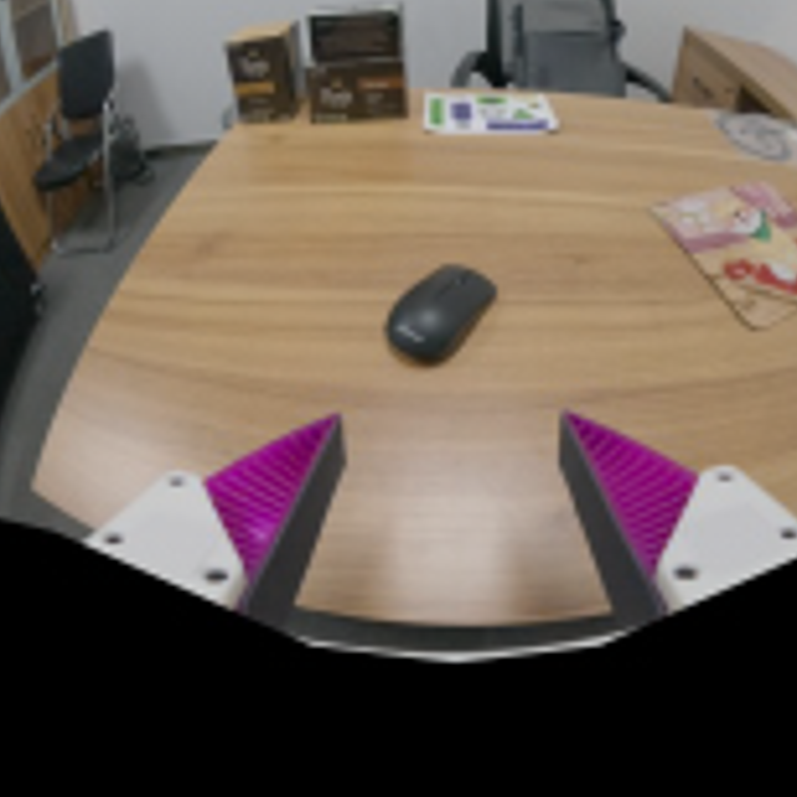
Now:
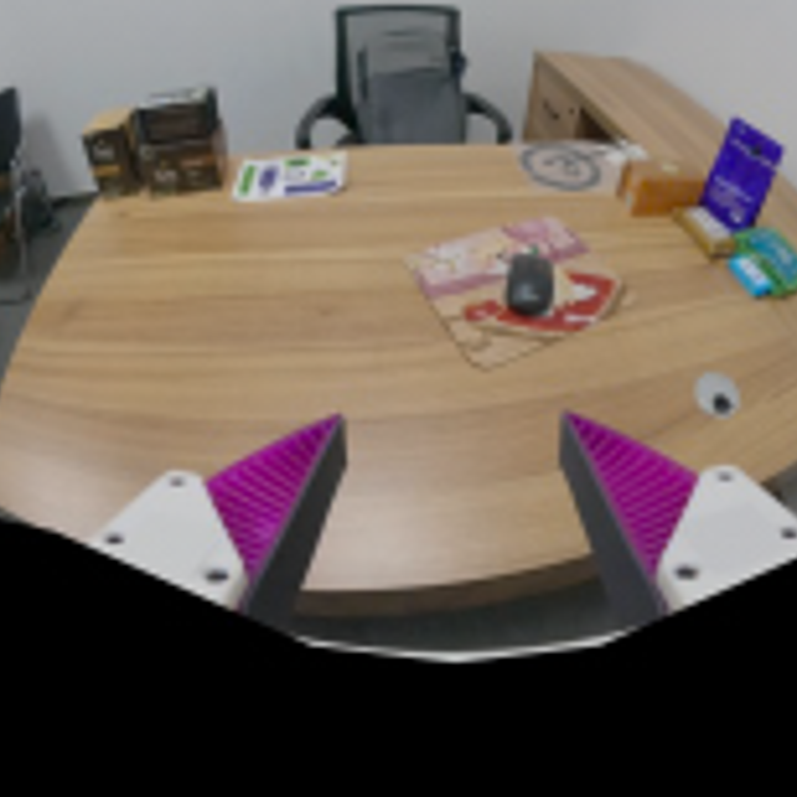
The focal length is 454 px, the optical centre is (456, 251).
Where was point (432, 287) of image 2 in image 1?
[687, 240]
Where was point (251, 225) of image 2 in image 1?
[458, 158]
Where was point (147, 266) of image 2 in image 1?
[323, 196]
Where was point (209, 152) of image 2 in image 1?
[398, 74]
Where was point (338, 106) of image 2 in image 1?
[488, 63]
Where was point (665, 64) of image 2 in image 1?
out of view
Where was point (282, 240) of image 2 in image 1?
[502, 177]
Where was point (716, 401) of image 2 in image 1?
out of view
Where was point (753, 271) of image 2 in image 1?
out of view
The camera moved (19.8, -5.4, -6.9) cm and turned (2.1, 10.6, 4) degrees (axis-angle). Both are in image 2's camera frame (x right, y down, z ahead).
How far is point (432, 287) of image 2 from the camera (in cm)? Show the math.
Match in image 1: (687, 240)
Lens distortion: too large to triangulate
Estimated depth ≈ 57.0 cm
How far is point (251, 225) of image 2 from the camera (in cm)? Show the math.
Match in image 1: (458, 158)
Lens distortion: too large to triangulate
Estimated depth ≈ 63.7 cm
